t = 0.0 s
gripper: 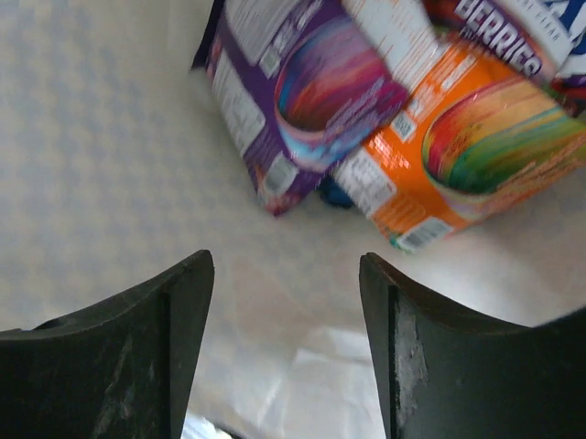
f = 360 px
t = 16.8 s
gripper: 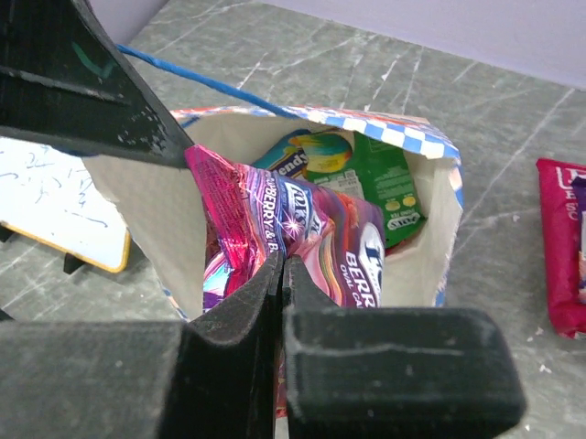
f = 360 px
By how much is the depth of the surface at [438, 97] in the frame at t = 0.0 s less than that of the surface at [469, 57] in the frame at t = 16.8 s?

43cm

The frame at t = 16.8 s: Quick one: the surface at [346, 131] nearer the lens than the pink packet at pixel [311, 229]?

no

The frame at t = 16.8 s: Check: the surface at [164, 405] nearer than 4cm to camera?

yes

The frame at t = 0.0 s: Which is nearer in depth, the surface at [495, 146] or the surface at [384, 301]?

the surface at [384, 301]

